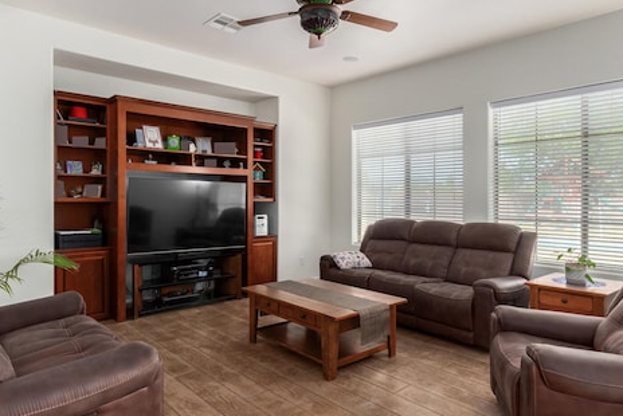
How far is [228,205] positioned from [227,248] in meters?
0.54

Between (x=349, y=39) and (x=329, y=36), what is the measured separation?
22 centimetres

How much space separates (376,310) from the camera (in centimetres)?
313

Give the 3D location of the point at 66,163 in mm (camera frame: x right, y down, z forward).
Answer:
(-2570, -473, 4460)

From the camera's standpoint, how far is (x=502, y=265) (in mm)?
3933

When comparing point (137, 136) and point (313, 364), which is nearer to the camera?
point (313, 364)

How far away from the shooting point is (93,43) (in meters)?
4.21

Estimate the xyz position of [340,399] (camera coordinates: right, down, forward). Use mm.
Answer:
(186, 1218, 2661)

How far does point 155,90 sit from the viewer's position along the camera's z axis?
522 cm

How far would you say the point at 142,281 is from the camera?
475 cm

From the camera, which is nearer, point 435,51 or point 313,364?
point 313,364

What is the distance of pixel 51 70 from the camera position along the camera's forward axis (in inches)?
157

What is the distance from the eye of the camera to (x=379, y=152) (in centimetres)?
590

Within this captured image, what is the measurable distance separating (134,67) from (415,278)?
371 cm

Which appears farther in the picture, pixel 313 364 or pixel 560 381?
pixel 313 364

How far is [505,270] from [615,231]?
1.03 metres

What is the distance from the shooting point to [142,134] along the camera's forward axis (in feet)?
15.6

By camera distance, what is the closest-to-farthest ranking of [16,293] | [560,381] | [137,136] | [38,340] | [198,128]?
1. [560,381]
2. [38,340]
3. [16,293]
4. [137,136]
5. [198,128]

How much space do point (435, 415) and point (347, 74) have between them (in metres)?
4.47

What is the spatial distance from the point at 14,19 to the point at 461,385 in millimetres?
4770

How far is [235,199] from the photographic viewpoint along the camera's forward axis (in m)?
5.33

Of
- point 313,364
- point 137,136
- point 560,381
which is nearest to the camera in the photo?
point 560,381

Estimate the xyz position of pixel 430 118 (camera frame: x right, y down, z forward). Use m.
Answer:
(1.50, -1.13, 5.26)
